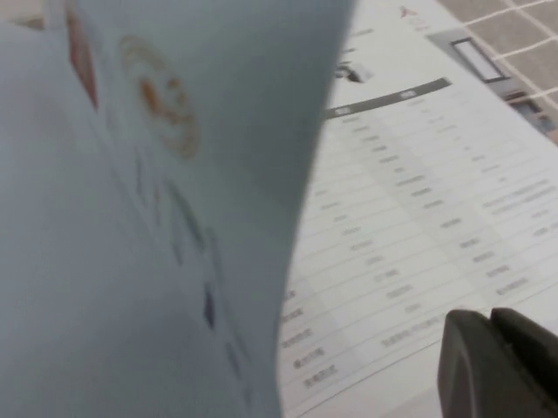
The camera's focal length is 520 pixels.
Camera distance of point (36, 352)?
About 0.208 meters from the camera.
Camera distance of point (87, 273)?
About 0.230 meters from the camera.
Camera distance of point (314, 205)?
About 0.268 meters from the camera.
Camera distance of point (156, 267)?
About 0.233 meters from the camera.
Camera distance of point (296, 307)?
About 0.227 meters from the camera.
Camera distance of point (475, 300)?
About 0.241 meters from the camera.
